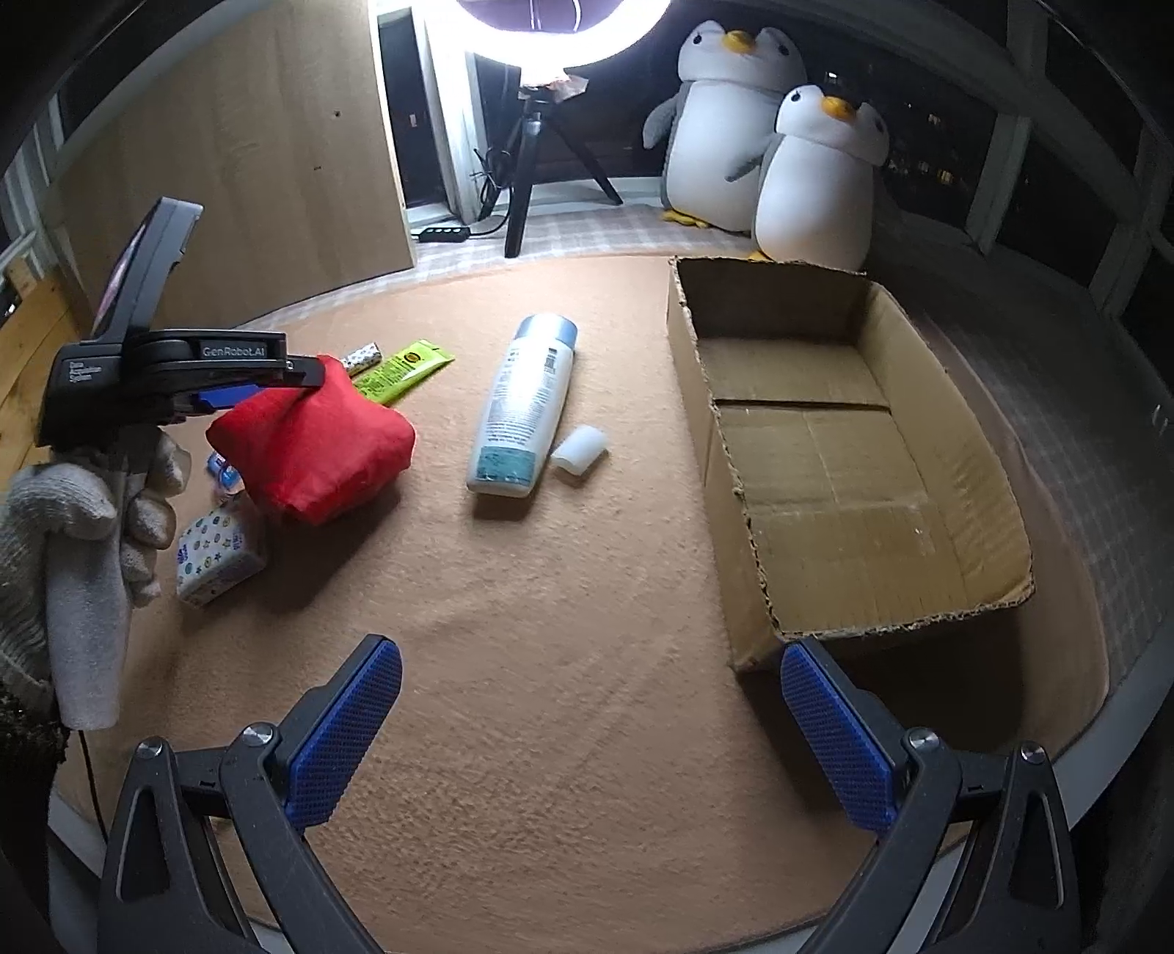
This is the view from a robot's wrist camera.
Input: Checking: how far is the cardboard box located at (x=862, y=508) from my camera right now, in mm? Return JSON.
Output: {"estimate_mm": 236}
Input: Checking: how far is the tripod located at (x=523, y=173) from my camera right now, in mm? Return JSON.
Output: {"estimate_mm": 372}
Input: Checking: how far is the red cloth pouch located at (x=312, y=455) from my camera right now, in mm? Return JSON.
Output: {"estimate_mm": 221}
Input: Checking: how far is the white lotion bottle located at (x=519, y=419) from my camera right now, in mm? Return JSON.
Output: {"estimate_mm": 256}
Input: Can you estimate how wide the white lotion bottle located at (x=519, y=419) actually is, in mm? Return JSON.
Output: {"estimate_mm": 44}
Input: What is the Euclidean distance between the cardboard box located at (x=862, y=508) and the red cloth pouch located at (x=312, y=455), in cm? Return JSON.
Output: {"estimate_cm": 32.2}
